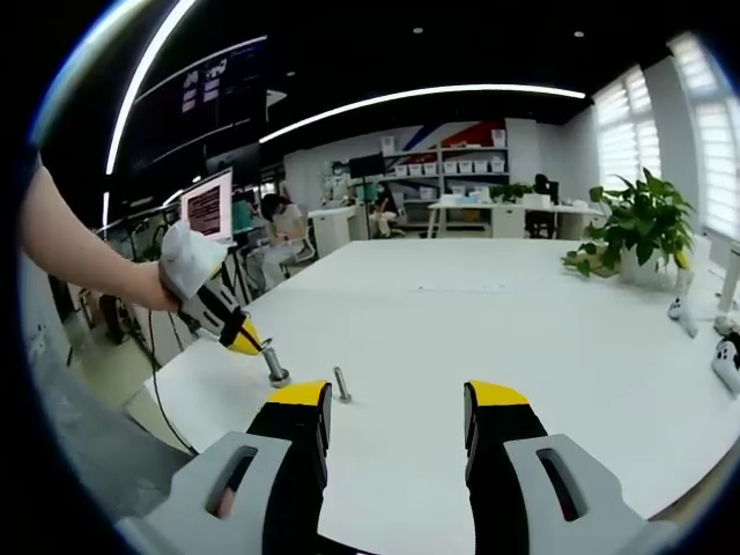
Q: depth of the spot at pixel (357, 214)
Answer in metres.
A: 4.353 m.
Q: Using depth, how far is the spot at pixel (184, 295) from the spot at pixel (532, 243)? Answer in metres.
A: 1.191 m.
Q: What's the distance to the spot at pixel (479, 272) from the camera position? Answer in metres.
A: 0.721 m.
Q: Find which of the spot at pixel (513, 213) and the spot at pixel (478, 333) lies farther from the camera.
A: The spot at pixel (513, 213).
Q: Is the spot at pixel (184, 295) nearer than 0.1 m to the camera or not?
A: No.
Q: How much farther from the camera is the spot at pixel (257, 279) than the spot at pixel (532, 243)? Answer in metres.
A: 1.457 m.
Q: What's the length of the vector from the spot at pixel (478, 333) to the spot at pixel (479, 272)? Answer in metres.
A: 0.332 m.
